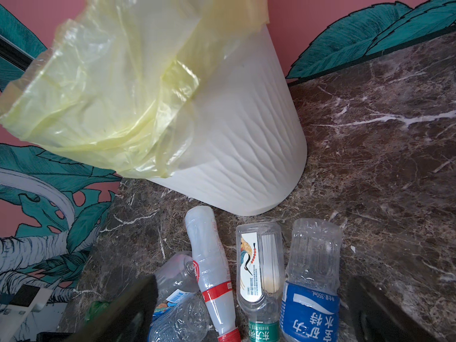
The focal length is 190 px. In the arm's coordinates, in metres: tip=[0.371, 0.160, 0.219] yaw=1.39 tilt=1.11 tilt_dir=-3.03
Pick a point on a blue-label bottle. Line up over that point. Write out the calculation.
Blue-label bottle: at (311, 296)
Where the gripper would land: (320, 297)
Error right in the image ≈ -0.010 m
Error up in the image ≈ 0.001 m
Image right, in the arm's axes = (cos(yaw), sin(yaw)) = (cos(1.39), sin(1.39)) = (0.180, 0.984)
Image up, in the arm's axes = (-sin(yaw), cos(yaw)) = (-0.984, 0.180)
Move = error right × image right + error up × image up = -0.010 × (0.180, 0.984) + 0.001 × (-0.984, 0.180) = (-0.003, -0.010) m
New position = tip + move = (0.371, 0.160) + (-0.003, -0.010) = (0.368, 0.150) m
Distance to move = √((-0.003)² + (-0.010)²) = 0.010 m
Lined up before moving (within 0.02 m)? 0.010 < 0.02, so yes
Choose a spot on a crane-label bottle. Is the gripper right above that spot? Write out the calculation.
Crane-label bottle: at (259, 266)
Where the gripper would land: (320, 297)
Error right in the image ≈ -0.070 m
Error up in the image ≈ 0.033 m
Image right, in the arm's axes = (cos(yaw), sin(yaw)) = (cos(1.39), sin(1.39)) = (0.180, 0.984)
Image up, in the arm's axes = (-sin(yaw), cos(yaw)) = (-0.984, 0.180)
Move = error right × image right + error up × image up = -0.070 × (0.180, 0.984) + 0.033 × (-0.984, 0.180) = (-0.045, -0.063) m
New position = tip + move = (0.371, 0.160) + (-0.045, -0.063) = (0.326, 0.097) m
Distance to move = √((-0.045)² + (-0.063)²) = 0.077 m
Lined up (within 0.02 m)? 0.077 ≥ 0.02, so no
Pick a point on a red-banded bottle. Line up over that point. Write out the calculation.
Red-banded bottle: at (213, 266)
Where the gripper would land: (320, 297)
Error right in the image ≈ -0.157 m
Error up in the image ≈ 0.040 m
Image right, in the arm's axes = (cos(yaw), sin(yaw)) = (cos(1.39), sin(1.39)) = (0.180, 0.984)
Image up, in the arm's axes = (-sin(yaw), cos(yaw)) = (-0.984, 0.180)
Move = error right × image right + error up × image up = -0.157 × (0.180, 0.984) + 0.040 × (-0.984, 0.180) = (-0.068, -0.147) m
New position = tip + move = (0.371, 0.160) + (-0.068, -0.147) = (0.303, 0.013) m
Distance to move = √((-0.068)² + (-0.147)²) = 0.162 m
Lined up before moving (within 0.02 m)? 0.162 ≥ 0.02, so no
